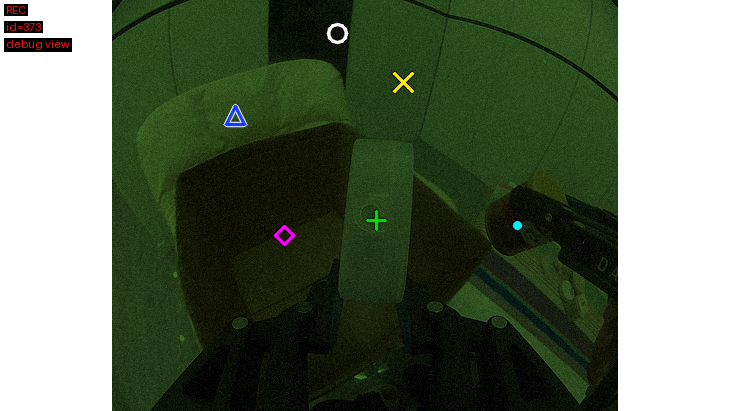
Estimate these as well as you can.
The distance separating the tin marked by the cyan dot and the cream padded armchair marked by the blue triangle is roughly 51.0 cm.
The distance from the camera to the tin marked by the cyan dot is 13.1 cm.
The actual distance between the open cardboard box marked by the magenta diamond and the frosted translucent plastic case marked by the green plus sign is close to 38.4 cm.
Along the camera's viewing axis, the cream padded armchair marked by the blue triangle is 37.6 cm out.
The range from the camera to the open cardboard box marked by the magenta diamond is 42.8 cm.
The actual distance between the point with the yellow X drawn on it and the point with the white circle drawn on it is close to 58.4 cm.
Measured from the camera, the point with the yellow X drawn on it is 117.3 cm away.
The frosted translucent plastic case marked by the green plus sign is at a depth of 8.9 cm.
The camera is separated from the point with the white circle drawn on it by 71.8 cm.
